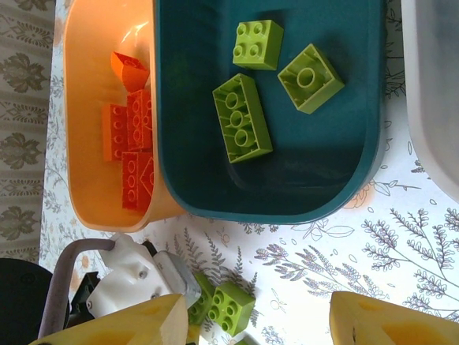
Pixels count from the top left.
fingertips to the orange dish at column 87, row 181, forward component along the gripper's pointing direction only (centimetres)? A rough figure will do.
About 25 cm
Q: lateral offset of the orange dish at column 87, row 181 from the end effector's fingertips. (in centimetres) A rough figure will do.
19 cm left
